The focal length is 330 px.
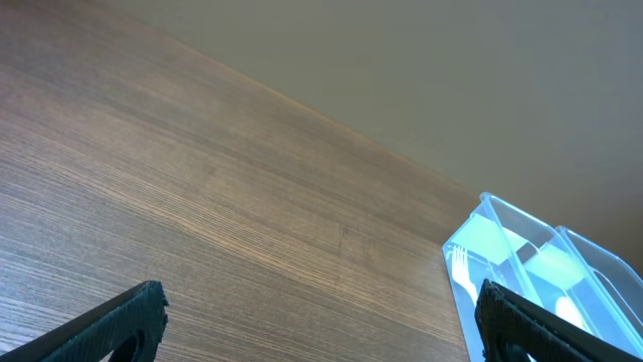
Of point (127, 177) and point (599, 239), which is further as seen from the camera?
point (599, 239)

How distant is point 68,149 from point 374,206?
14.03 inches

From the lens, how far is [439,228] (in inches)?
19.85

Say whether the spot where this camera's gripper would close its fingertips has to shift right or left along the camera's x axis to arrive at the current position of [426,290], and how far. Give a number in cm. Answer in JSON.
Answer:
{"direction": "right", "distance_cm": 12.4}

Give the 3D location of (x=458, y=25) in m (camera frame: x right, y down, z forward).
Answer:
(0.209, -0.238, 0.494)

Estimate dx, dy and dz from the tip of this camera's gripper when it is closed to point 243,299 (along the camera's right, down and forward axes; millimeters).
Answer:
(-64, 63, 173)

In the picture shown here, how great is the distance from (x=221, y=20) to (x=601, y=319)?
0.648m

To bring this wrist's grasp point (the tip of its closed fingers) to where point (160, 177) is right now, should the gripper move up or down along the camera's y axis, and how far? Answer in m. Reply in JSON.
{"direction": "up", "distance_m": 0.038}

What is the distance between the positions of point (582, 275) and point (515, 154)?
0.924 feet

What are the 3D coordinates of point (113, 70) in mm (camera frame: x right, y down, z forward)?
(-270, -143, 417)

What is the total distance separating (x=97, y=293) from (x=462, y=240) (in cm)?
40.7

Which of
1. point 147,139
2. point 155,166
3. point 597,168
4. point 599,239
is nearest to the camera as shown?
point 155,166

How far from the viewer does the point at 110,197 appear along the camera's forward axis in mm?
281

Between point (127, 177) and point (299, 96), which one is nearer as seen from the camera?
point (127, 177)

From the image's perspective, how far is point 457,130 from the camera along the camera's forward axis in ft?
1.972

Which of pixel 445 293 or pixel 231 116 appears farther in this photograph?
pixel 231 116

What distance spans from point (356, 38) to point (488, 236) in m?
0.356

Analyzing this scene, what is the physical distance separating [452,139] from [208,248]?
0.496 meters

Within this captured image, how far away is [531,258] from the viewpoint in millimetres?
458

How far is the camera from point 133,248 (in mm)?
257

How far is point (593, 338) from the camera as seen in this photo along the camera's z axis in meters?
0.062

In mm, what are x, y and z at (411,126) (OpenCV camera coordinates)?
(167, -103, 609)

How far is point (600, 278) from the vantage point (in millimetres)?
478

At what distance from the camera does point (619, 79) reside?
0.513m

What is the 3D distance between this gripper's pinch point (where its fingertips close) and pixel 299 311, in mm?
207

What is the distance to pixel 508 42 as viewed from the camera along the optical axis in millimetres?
500

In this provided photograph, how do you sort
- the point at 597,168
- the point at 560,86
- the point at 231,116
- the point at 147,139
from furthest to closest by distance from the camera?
the point at 597,168, the point at 560,86, the point at 231,116, the point at 147,139
